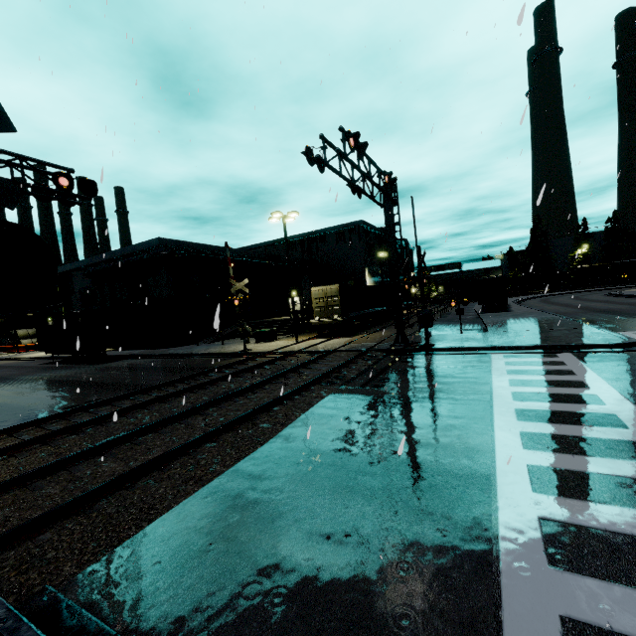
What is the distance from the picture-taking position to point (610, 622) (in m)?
2.80

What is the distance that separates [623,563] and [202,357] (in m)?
22.9

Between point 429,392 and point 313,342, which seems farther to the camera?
point 313,342

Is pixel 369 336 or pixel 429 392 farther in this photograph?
pixel 369 336

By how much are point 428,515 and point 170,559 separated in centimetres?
345

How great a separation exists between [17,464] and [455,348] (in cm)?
1589

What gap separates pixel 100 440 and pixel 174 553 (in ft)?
19.2

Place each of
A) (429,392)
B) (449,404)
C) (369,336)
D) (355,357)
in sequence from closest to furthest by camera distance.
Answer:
(449,404) → (429,392) → (355,357) → (369,336)

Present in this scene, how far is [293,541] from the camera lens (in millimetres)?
4164

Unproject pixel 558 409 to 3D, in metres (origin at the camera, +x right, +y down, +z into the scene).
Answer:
(5.66, 2.16, 7.46)

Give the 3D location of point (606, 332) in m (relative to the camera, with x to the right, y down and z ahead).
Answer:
(13.82, 0.69, 15.22)

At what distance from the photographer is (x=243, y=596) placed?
11.3 ft

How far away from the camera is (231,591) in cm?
351

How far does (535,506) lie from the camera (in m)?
4.35

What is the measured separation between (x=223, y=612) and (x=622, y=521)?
4816mm

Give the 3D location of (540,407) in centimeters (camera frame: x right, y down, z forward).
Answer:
(537, 218, 770)

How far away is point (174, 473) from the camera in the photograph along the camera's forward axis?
603 cm

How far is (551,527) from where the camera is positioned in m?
3.95

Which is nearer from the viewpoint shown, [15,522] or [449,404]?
[15,522]

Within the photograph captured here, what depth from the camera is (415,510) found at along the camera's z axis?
452 centimetres

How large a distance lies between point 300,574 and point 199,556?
4.59 ft

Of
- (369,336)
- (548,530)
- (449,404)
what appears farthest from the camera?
(369,336)

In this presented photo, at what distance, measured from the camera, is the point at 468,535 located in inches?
156
